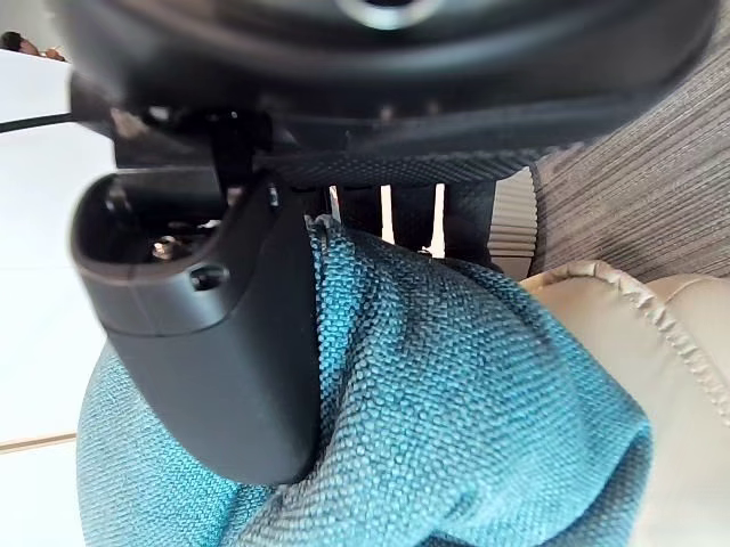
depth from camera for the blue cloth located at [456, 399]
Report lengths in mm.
64
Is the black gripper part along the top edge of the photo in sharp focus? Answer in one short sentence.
No, the black part along the top edge looks blurry.
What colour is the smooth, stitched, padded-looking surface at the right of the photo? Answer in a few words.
Beige or cream
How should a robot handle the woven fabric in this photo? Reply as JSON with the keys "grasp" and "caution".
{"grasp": "pinch a fold of the fabric between the fingers", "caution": "lift slowly so it does not snag or slip"}
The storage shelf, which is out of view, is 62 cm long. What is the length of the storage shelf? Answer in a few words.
62 cm
